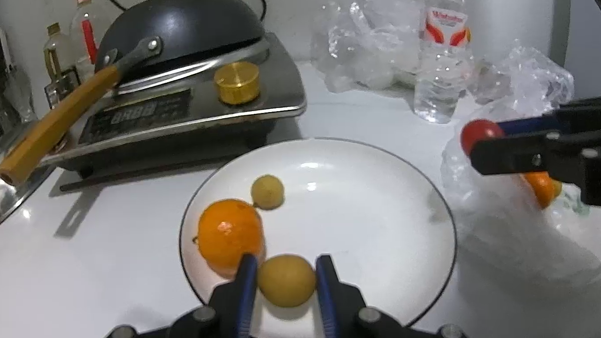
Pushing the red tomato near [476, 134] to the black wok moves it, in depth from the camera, farther
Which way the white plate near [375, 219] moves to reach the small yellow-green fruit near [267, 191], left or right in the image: left.
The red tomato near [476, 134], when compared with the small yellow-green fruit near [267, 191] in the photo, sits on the right.
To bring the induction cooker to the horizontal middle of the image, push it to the right.
